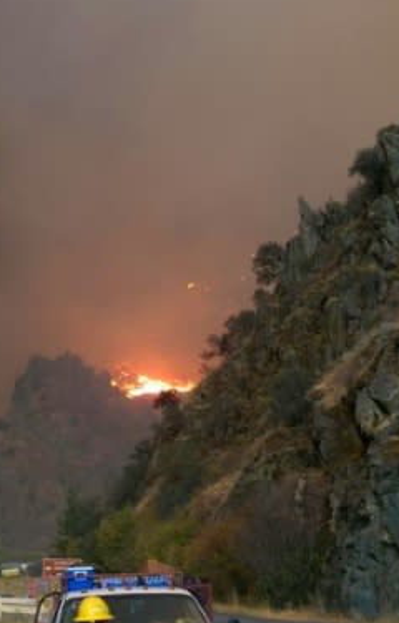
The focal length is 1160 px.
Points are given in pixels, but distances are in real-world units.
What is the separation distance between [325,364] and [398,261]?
31.5 ft

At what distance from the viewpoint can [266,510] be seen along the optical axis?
47622mm

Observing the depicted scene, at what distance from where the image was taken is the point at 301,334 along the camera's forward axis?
72.1 metres

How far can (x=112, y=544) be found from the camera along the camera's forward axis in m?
76.7

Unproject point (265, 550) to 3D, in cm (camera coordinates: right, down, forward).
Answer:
(268, 970, 4679)

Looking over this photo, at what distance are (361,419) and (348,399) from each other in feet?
12.3

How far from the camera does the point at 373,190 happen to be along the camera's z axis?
66477 mm

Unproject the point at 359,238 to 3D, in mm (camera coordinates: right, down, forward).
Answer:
(8674, -3905, 64413)

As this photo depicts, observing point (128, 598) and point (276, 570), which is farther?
point (276, 570)

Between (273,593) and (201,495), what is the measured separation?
2328 cm

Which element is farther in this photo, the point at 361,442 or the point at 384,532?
the point at 361,442

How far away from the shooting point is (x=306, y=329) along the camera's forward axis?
71883mm

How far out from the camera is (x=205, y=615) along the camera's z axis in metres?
10.7

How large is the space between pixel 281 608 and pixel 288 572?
1.47 metres

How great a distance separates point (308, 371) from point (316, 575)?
20.0 metres

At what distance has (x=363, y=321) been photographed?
5579 cm

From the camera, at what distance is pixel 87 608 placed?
6.96m

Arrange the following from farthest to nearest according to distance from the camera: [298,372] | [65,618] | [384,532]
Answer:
[298,372] → [384,532] → [65,618]

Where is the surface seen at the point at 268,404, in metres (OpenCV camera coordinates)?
(4.21, 5.70, 71.15)

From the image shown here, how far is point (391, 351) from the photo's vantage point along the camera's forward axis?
135ft

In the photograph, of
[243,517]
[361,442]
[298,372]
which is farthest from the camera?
[298,372]

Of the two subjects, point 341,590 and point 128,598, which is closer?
point 128,598

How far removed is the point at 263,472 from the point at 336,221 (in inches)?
1036
